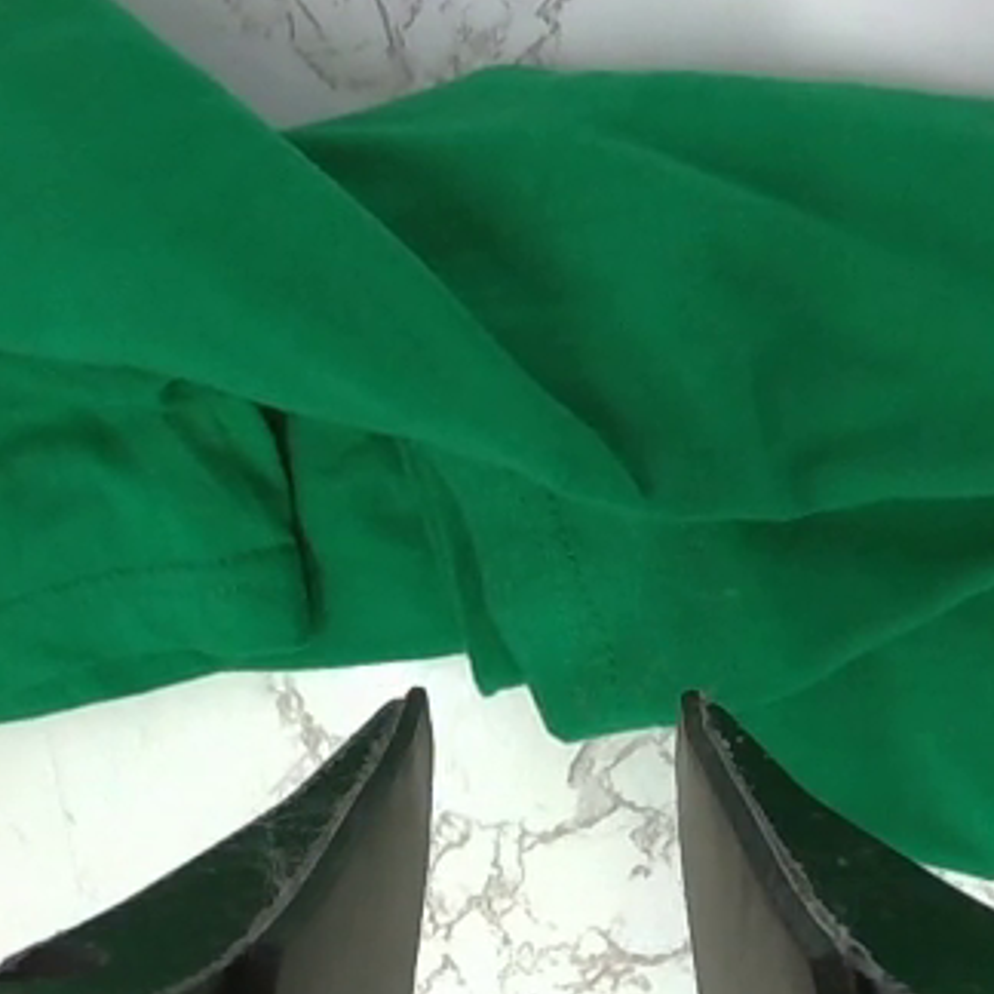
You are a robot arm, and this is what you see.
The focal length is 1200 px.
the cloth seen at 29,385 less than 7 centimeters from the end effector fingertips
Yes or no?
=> no
